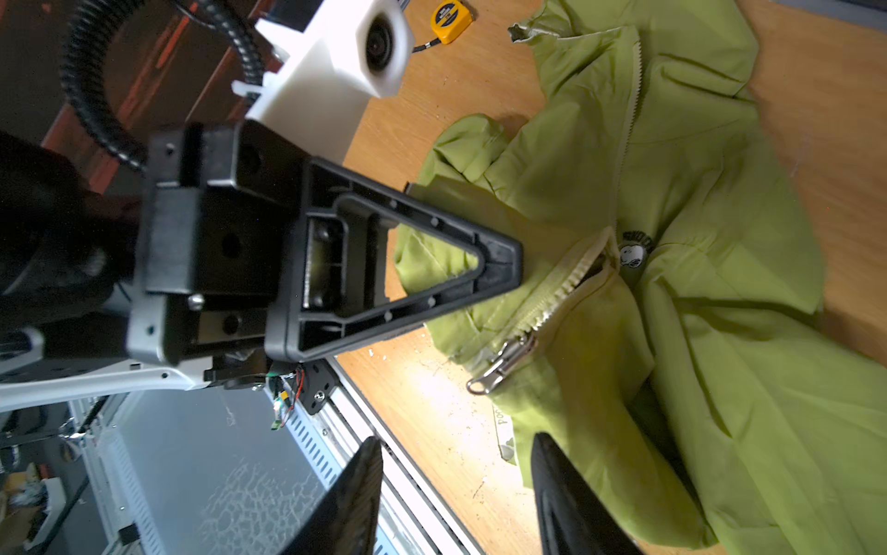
Query: Please check if the fingers are aligned to the metal zipper slider within 50 mm.
Options: No | Yes
Result: Yes
Query: How far away along the pointing direction is the metal zipper slider from the gripper fingertips?
Options: 26 mm | 12 mm
Result: 26 mm
Query: What advance is still needed to bring the fingertips level with the thin lime-green fabric jacket?
Options: 133 mm | 220 mm
Result: 133 mm
Query: Need the left-right offset of the thin lime-green fabric jacket wrt the fingertips.
Options: 244 mm to the right | 244 mm to the left
Result: 244 mm to the right
